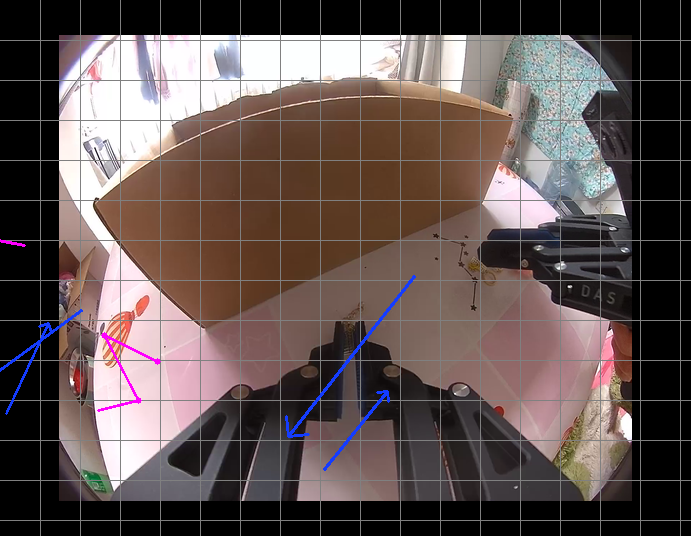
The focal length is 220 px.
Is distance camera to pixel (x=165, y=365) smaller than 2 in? No
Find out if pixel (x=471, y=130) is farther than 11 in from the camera No
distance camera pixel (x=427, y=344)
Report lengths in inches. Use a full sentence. Pixel (x=427, y=344) has a depth from the camera of 4.8 in.
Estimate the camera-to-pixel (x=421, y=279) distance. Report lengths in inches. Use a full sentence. In this image, the depth of pixel (x=421, y=279) is roughly 5.9 in.
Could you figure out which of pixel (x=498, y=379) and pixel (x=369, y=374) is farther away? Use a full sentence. Comparing how far pixel (x=498, y=379) and pixel (x=369, y=374) are from the camera, the farther is pixel (x=498, y=379).
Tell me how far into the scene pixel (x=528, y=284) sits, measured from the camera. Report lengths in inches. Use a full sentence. The range from the camera to pixel (x=528, y=284) is 5.6 in.
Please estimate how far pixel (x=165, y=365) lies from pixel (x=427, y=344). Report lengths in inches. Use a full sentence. Between pixel (x=165, y=365) and pixel (x=427, y=344), the distance is 7.2 in.
